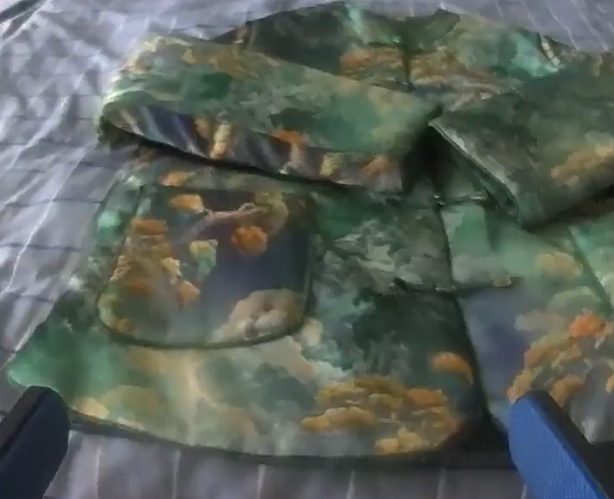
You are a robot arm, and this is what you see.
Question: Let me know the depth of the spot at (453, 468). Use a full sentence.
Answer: Looking through the camera, the spot at (453, 468) is about 0.279 m away.

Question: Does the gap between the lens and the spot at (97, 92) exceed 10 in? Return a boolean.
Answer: True

